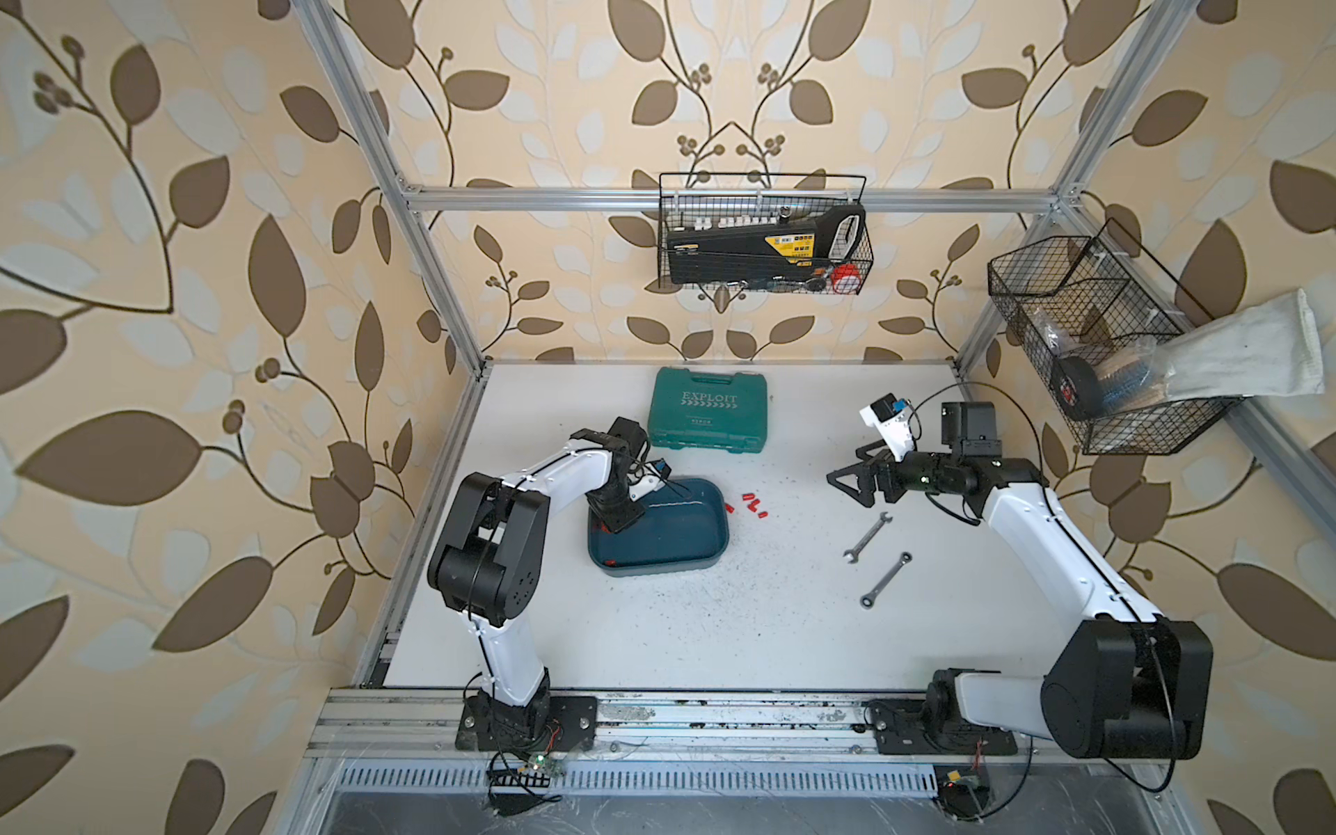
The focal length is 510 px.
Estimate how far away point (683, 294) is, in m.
1.120
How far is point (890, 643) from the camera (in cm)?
83.9
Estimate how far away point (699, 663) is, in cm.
81.8
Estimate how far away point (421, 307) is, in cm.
106.4
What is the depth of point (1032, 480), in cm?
58.9
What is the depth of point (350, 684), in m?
0.838
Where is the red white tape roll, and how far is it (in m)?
(845, 277), 0.875 m
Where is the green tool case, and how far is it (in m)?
(688, 410), 1.081 m
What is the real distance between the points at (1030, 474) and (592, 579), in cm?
67.3
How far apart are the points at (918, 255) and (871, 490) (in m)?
0.571
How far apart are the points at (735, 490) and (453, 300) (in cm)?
73.6
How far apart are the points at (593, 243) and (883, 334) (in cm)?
68.8
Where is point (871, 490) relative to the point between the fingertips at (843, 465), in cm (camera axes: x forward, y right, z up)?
-10.1, 1.0, -2.5
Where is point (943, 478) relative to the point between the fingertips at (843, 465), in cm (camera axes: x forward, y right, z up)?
-13.4, 9.4, -0.3
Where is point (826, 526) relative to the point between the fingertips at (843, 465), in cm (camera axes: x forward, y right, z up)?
14.5, 1.2, -12.9
